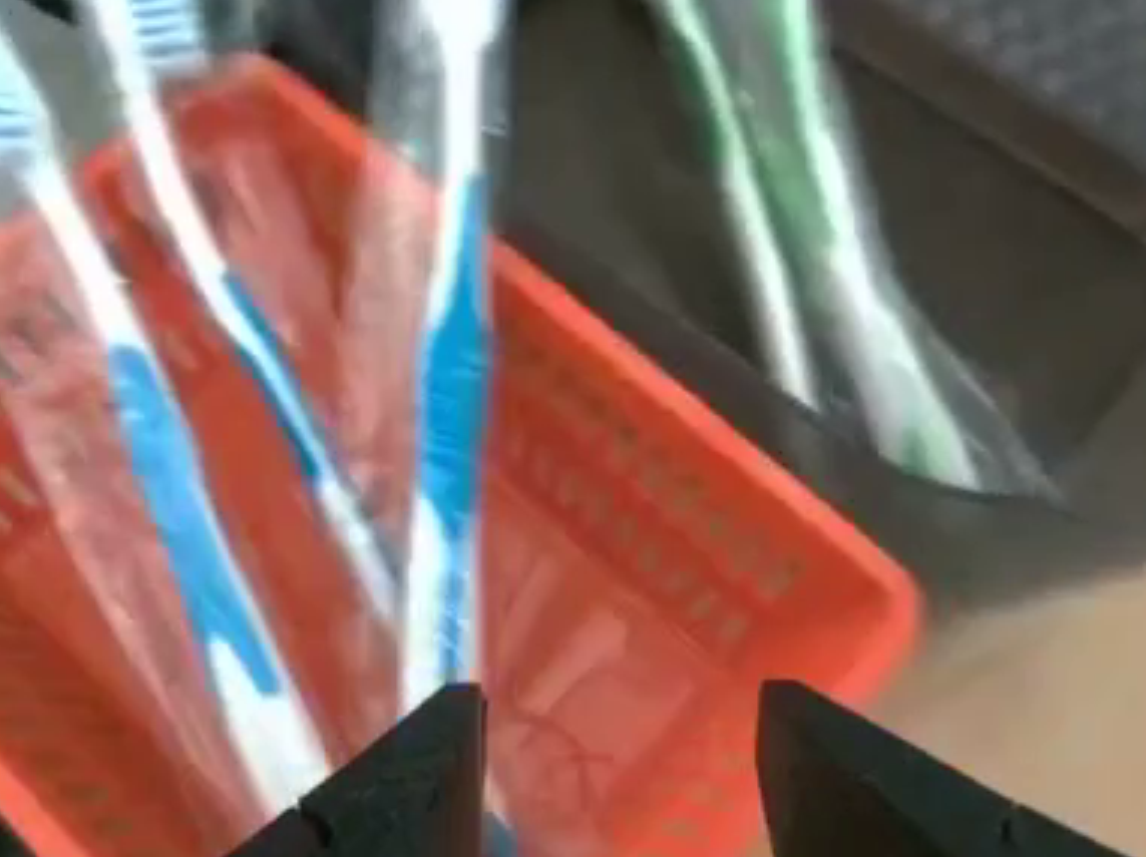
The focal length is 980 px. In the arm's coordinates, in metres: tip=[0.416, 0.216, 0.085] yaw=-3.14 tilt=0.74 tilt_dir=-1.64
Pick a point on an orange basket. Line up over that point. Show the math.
Orange basket: pixel (699, 566)
Spot straight below the gripper: (554, 804)
Gap right in the picture ≈ 0.025 m
Gap up in the picture ≈ 0.039 m
Picture right, in the arm's axes = (cos(yaw), sin(yaw)) = (cos(-3.14), sin(-3.14)) = (-1.000, -0.002)
Picture up, in the arm's axes = (-sin(yaw), cos(yaw)) = (0.002, -1.000)
Move = gap right × picture right + gap up × picture up = 0.025 × (-1.000, -0.002) + 0.039 × (0.002, -1.000) = (-0.025, -0.039) m
Target = tip + move = (0.416, 0.216) + (-0.025, -0.039) = (0.391, 0.177) m
Distance to move = √((-0.025)² + (-0.039)²) = 0.046 m
Lined up to begin with (within 0.02 m)? 0.046 ≥ 0.02, so no
